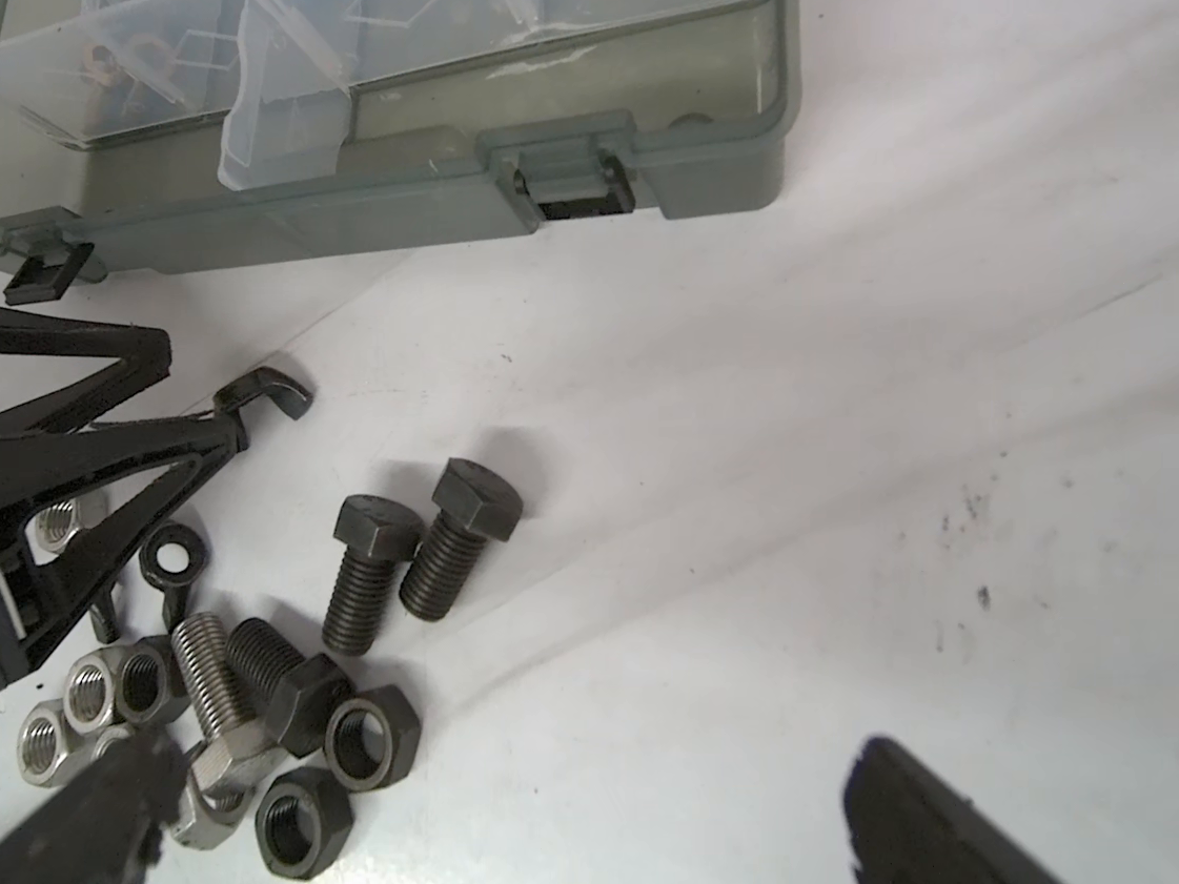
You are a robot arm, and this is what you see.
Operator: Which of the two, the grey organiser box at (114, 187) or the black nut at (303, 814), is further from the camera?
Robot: grey organiser box
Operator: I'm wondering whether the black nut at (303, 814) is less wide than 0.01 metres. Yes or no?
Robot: No.
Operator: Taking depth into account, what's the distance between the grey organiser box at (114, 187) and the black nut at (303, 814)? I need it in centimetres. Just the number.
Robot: 24.3
